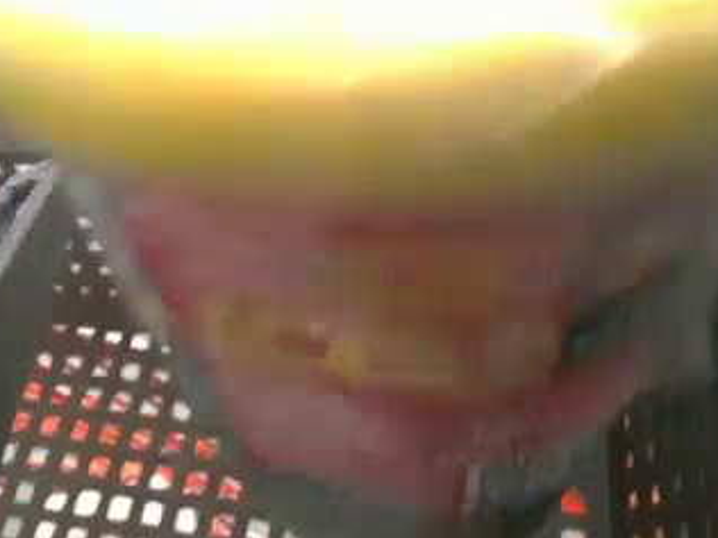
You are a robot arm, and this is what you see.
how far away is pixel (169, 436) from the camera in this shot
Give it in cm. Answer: about 25.4 centimeters
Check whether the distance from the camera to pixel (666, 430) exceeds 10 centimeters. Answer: yes
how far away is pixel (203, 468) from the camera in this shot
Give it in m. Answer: about 0.248 meters
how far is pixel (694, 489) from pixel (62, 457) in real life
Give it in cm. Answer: about 19.5 centimeters
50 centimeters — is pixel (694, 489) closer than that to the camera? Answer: yes
